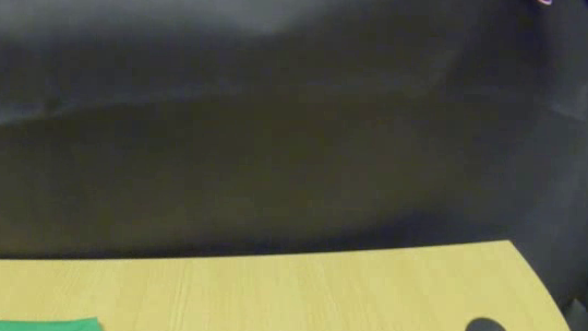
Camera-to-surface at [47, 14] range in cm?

20.5 centimetres.

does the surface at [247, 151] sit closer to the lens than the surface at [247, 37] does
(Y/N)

N.

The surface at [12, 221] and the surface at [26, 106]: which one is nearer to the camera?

The surface at [26, 106].

